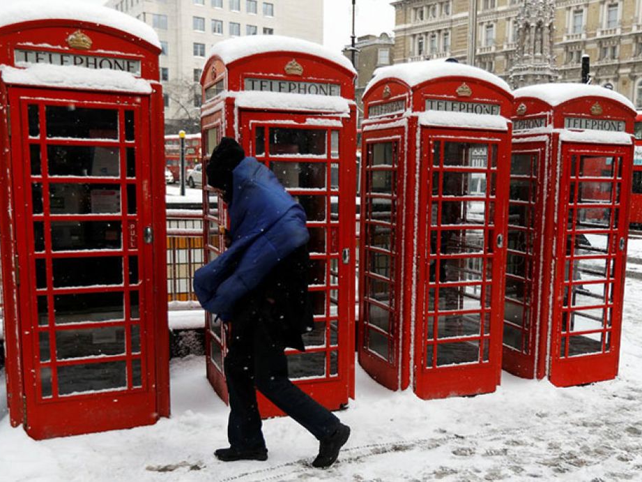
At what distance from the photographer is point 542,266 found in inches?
203

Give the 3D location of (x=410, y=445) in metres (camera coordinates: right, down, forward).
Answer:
(0.61, 1.40, 4.02)

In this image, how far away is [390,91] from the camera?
4880 mm

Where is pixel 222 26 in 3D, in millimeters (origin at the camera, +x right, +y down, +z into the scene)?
(-11013, -24069, 65748)

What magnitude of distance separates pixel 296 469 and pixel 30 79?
290 cm

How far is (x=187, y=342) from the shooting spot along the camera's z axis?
5417mm

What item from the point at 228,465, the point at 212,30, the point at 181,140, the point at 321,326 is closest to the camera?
the point at 228,465

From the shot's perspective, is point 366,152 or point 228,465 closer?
point 228,465

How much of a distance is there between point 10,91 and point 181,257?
10.4ft

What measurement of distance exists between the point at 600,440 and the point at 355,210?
243 cm

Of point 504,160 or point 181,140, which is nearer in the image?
point 504,160

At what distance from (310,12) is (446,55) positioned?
2401 centimetres

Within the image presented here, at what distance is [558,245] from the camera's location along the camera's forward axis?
5098 mm

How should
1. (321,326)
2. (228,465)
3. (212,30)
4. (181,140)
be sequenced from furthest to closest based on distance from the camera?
(212,30)
(181,140)
(321,326)
(228,465)

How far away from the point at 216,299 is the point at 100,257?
4.02 ft

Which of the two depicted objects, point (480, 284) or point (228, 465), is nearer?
point (228, 465)

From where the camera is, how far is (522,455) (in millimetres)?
3926

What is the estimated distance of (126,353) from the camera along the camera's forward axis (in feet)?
13.5

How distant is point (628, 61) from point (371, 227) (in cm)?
4748

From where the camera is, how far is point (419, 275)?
4679 mm

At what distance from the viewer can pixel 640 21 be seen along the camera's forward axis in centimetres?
4399

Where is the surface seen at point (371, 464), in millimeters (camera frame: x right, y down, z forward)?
(321, 1424, 3741)

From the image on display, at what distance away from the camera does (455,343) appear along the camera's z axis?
534 centimetres
